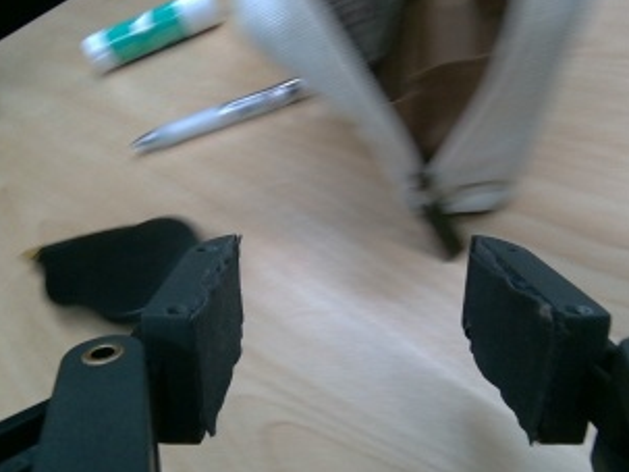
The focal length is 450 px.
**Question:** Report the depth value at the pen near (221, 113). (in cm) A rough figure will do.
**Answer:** 24

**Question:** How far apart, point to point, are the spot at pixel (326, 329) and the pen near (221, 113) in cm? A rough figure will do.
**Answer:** 14

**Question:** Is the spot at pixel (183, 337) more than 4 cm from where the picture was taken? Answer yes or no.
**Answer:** yes

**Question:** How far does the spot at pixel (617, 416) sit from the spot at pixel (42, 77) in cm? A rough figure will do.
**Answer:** 43

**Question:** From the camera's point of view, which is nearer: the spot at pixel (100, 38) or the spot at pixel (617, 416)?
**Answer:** spot at pixel (617, 416)

